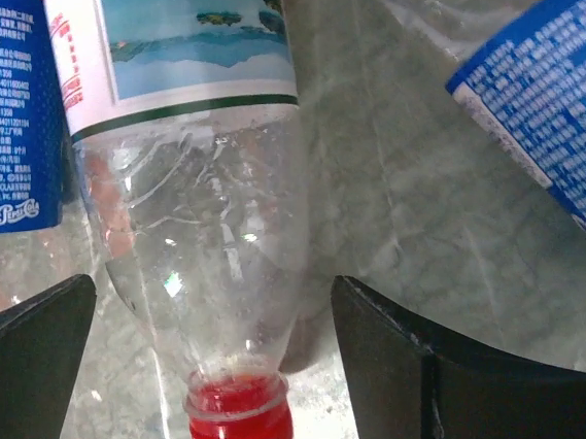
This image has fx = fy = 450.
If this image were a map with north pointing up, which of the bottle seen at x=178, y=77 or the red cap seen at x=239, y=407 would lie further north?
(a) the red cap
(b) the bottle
(b) the bottle
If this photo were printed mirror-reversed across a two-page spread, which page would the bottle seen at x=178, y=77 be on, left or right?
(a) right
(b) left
(a) right
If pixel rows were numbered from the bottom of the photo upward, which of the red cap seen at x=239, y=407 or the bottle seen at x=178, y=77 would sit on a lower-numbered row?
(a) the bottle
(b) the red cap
(b) the red cap
